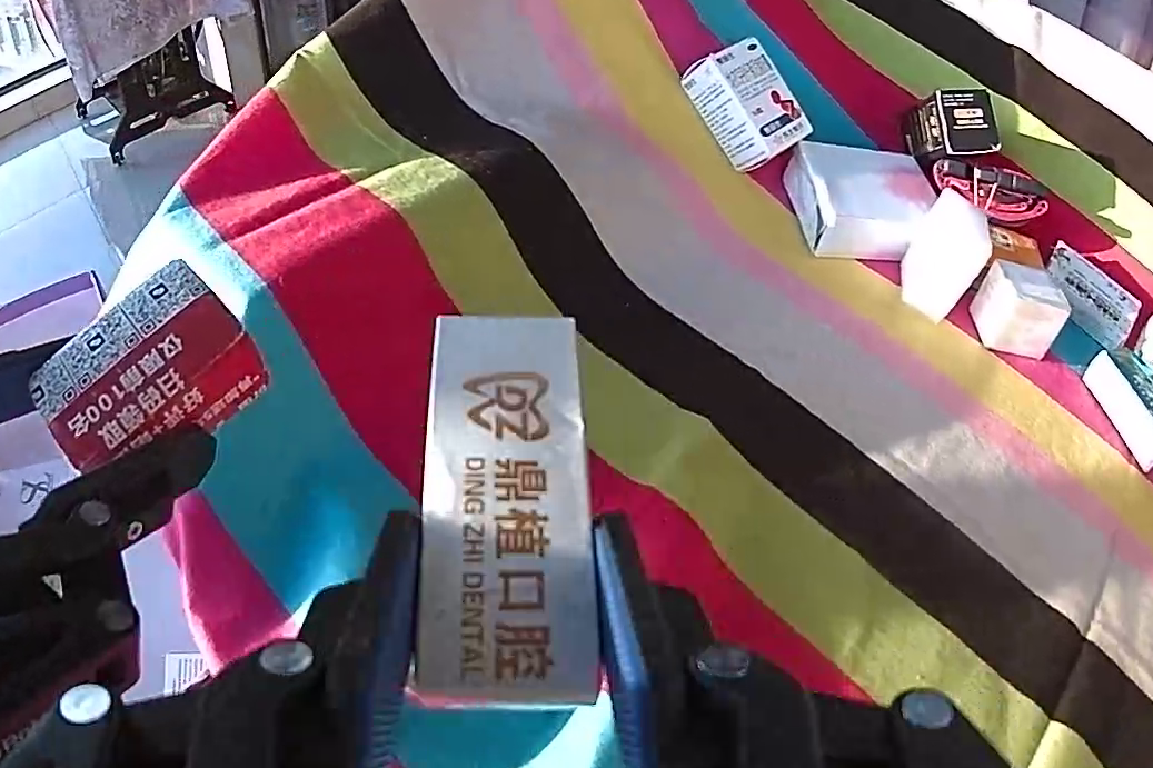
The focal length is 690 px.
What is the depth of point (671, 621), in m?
0.090
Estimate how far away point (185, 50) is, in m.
1.597
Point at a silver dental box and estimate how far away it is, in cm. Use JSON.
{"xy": [507, 484], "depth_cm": 12.1}
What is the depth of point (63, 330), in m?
0.397
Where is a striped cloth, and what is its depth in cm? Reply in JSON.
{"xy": [833, 439], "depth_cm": 26.6}
